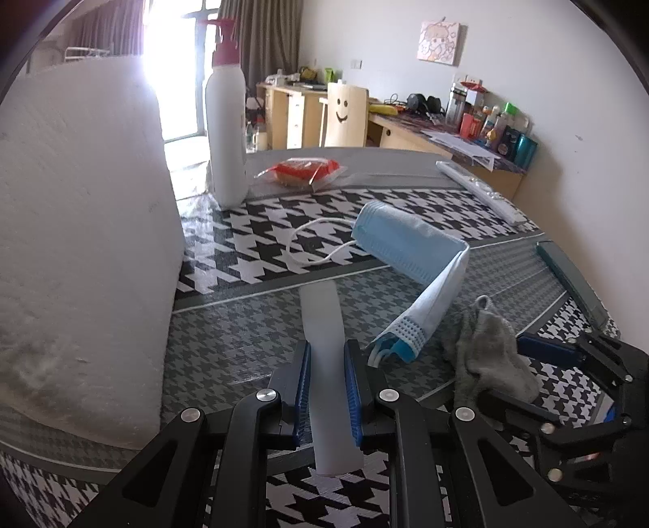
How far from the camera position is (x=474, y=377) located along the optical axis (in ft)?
0.39

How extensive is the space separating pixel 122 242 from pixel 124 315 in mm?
34

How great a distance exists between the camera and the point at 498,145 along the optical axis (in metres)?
0.75

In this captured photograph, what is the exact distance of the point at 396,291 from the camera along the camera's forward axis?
184 millimetres

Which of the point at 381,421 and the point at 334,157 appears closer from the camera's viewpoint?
the point at 381,421

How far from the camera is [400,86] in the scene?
1.22m

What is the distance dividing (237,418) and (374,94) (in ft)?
6.78

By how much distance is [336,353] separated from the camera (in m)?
0.13

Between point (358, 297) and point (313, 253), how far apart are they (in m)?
0.05

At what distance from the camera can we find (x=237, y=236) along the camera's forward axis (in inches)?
8.20

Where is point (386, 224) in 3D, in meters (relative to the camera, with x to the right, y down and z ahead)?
(0.046, -0.044, 0.184)

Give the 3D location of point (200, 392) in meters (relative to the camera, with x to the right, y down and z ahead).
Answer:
(-0.070, 0.061, 0.117)

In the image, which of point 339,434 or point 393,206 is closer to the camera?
point 339,434

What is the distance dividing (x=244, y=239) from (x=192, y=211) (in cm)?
8.4

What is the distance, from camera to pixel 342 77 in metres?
1.73

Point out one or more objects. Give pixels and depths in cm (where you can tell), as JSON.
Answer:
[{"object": "long white foam strip", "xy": [325, 321], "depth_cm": 13.9}, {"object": "white pump bottle", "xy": [225, 130], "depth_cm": 17.7}, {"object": "red snack packet", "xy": [304, 171], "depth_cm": 26.2}, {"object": "big white foam block", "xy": [81, 244]}, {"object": "folded blue face mask", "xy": [410, 252], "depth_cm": 18.1}]

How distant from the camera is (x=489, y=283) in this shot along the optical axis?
0.667 ft

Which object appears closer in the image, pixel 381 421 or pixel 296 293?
pixel 381 421
